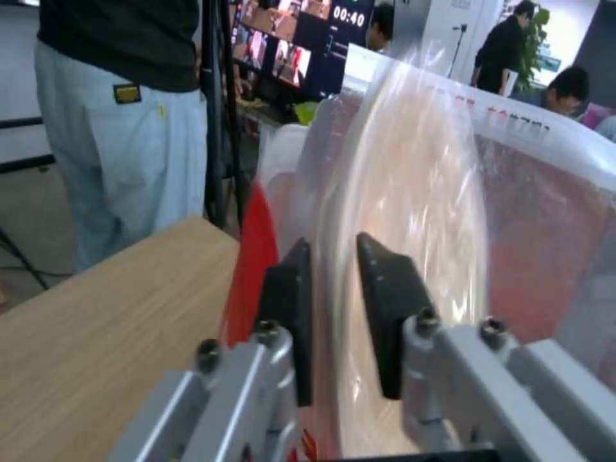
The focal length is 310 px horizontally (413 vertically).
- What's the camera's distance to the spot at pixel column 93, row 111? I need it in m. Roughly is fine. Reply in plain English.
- From the lens, the spot at pixel column 93, row 111 is about 0.63 m away.
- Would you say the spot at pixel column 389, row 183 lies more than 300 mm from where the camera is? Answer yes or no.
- No
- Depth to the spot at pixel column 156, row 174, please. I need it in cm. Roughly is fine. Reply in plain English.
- The distance from the camera to the spot at pixel column 156, row 174 is 72 cm.
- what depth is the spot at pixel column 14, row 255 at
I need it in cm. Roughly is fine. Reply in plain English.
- The spot at pixel column 14, row 255 appears at a camera distance of 149 cm.
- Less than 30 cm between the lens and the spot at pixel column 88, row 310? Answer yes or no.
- No
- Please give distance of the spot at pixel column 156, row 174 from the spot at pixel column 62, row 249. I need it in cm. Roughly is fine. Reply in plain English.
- In the real scene, the spot at pixel column 156, row 174 and the spot at pixel column 62, row 249 are separated by 138 cm, point to point.
